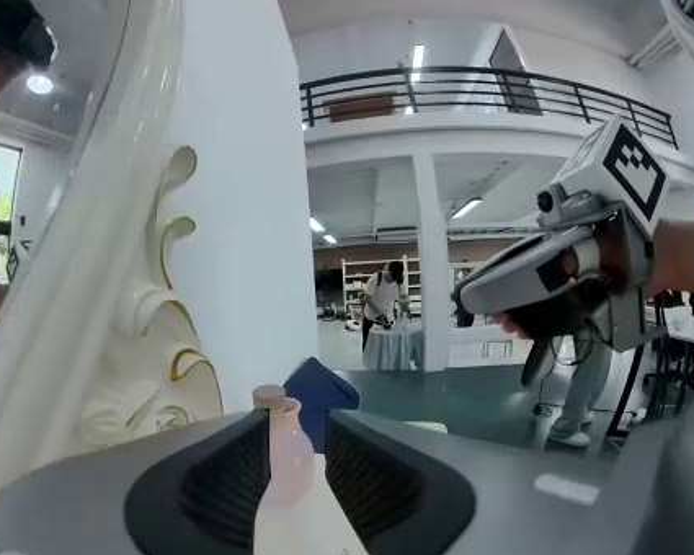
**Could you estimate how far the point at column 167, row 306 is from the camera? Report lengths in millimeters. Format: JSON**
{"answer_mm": 149}

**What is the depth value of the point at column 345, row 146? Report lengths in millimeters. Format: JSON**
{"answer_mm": 2611}

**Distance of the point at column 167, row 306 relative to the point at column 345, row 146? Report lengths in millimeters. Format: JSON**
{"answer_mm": 2874}

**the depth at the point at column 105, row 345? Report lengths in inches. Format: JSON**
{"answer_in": 4}

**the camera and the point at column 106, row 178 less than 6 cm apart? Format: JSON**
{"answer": false}

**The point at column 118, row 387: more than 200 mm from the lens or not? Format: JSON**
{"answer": false}

